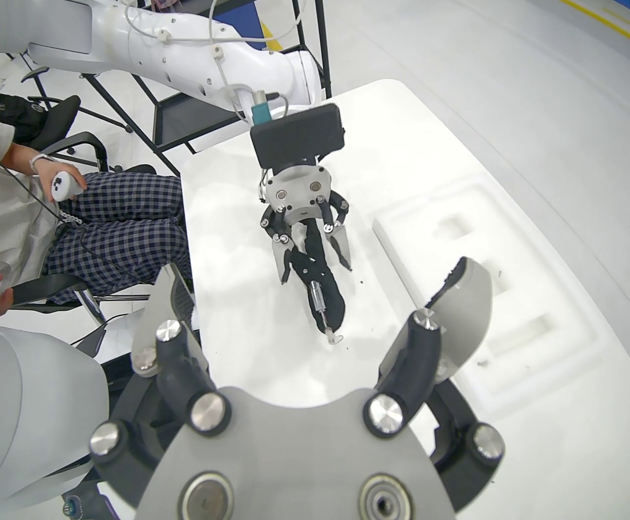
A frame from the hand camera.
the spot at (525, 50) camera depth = 1.36m
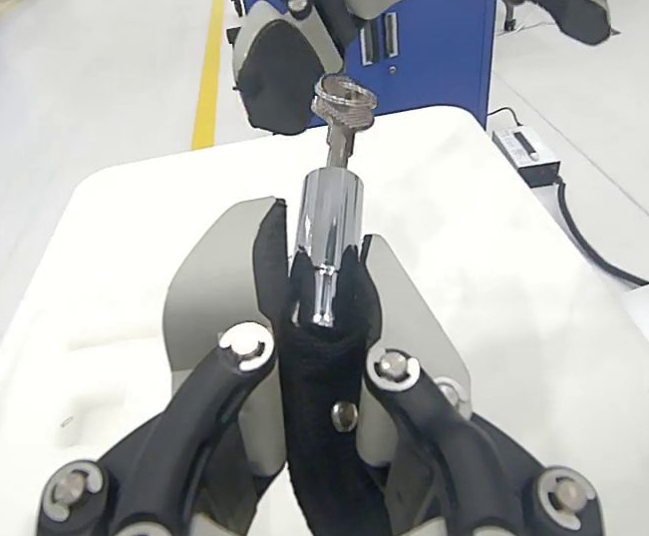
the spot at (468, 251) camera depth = 0.49m
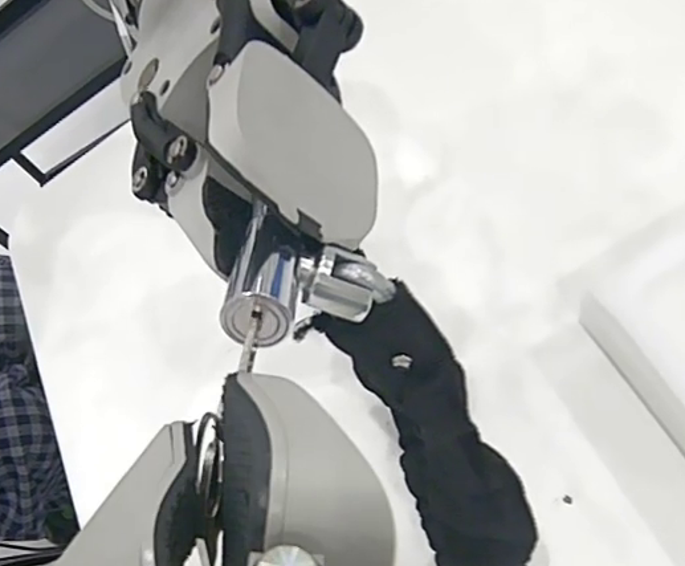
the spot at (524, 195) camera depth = 0.44m
